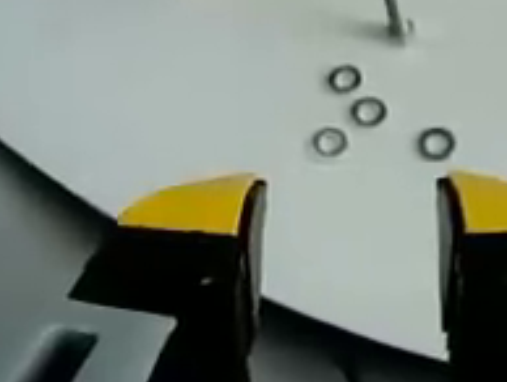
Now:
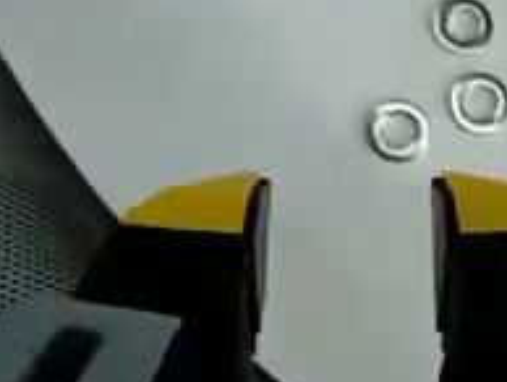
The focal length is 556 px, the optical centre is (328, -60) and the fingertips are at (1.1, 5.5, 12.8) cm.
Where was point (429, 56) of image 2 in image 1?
[331, 102]
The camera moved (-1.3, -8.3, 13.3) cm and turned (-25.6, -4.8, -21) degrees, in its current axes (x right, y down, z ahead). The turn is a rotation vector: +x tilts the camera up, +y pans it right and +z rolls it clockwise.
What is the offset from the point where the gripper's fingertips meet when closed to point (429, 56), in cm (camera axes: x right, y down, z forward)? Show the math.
Same point in image 1: (331, 102)
Lens distortion: small
Corrected for the turn = (331, 102) rotated by (25.6, 4.8, 21) degrees = (365, -147)
Disparity in y = -147 − 56 = -203 px
Pixels from centre = -147 − (-60) = -87 px
Depth = (focal length × move down − pixels from centre × move ahead) ÷ disparity = (556 × (-8.3) − (-87) × 13.3) ÷ (-203) = (-4614.8 − (-1157.1)) ÷ (-203) = -3457.7 ÷ (-203) = 17.0 cm
Right of the camera = (x − centre x) × depth ÷ focal length = (429 − 328) × 17.0 ÷ 556 = 3.1 cm
Down from the camera = (y − centre y) × depth ÷ focal length = (56 − (-60)) × 17.0 ÷ 556 = 3.5 cm
From the fingertips = (right, down, depth) − fingertips = (3.1, 3.5, 17.0) − (1.1, 5.5, 12.8) = (2.0, -2.0, 4.2) cm
Is that point where the fingertips would close? no
